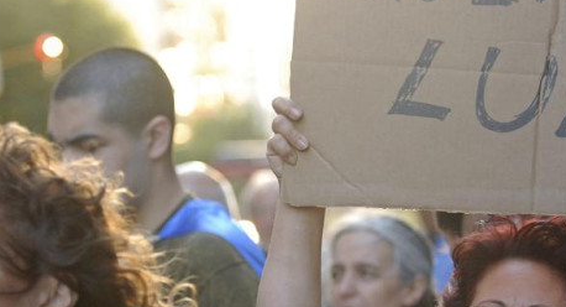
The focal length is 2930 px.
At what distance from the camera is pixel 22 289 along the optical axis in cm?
642

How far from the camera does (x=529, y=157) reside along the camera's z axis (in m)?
6.09

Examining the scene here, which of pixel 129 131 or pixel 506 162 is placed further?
pixel 129 131

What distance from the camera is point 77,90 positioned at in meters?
9.81

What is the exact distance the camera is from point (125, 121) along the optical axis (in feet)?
31.7

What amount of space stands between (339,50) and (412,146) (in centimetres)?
26

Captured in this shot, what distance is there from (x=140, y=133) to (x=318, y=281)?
3322 mm

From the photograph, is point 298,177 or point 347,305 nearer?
point 298,177

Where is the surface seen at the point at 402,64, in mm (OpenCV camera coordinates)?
(250, -185, 6139)

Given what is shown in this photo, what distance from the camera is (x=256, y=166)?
6715cm

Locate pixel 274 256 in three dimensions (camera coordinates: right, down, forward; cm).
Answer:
(-2, 22, 637)

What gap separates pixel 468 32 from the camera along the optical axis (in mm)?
6156

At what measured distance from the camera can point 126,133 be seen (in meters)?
9.66

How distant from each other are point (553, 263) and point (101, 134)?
3004 mm

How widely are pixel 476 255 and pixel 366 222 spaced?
4682 millimetres

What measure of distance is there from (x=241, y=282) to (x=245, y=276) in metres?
0.05

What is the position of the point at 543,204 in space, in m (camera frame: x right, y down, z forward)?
(0.54, 0.11, 6.05)

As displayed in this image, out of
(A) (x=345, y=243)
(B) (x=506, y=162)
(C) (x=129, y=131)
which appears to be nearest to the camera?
(B) (x=506, y=162)

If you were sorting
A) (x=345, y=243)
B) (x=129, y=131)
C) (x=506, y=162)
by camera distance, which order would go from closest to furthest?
(x=506, y=162) → (x=129, y=131) → (x=345, y=243)

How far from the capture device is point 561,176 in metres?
6.07

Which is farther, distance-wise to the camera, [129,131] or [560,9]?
[129,131]

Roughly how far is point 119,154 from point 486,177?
11.9 ft

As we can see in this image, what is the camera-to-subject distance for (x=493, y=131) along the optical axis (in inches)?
240
